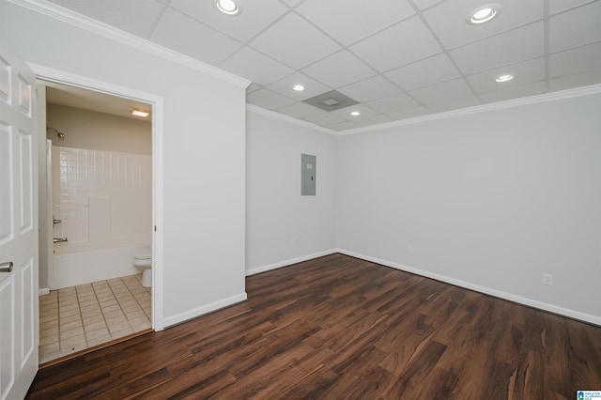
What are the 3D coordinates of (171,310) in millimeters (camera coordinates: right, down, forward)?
(-1262, 1079, 2410)

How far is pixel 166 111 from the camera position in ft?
7.66

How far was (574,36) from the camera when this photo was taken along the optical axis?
188cm

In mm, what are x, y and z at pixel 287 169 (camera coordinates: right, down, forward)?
(-225, -541, 4367)

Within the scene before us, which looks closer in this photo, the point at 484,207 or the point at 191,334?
the point at 191,334

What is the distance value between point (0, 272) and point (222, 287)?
1.77 metres

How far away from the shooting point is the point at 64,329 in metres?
2.32

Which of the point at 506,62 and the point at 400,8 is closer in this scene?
the point at 400,8

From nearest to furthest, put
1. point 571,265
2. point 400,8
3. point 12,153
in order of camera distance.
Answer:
point 12,153
point 400,8
point 571,265

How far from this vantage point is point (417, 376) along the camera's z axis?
187 cm

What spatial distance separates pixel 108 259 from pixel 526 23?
533cm

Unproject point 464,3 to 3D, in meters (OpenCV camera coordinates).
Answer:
(1.08, -1.29, 1.62)

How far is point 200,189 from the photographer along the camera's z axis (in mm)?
2572

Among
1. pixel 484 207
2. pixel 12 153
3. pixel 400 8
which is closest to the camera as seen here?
pixel 12 153

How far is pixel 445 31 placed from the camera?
1897 mm

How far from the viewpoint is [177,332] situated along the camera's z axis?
91.0 inches

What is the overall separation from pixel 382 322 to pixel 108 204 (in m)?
4.15

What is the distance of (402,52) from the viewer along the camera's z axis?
2.20m

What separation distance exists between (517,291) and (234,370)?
11.7ft

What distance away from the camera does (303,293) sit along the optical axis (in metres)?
3.27

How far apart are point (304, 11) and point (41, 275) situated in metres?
4.17

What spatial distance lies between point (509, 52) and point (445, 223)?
2.39 metres

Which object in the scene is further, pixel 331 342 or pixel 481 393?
pixel 331 342
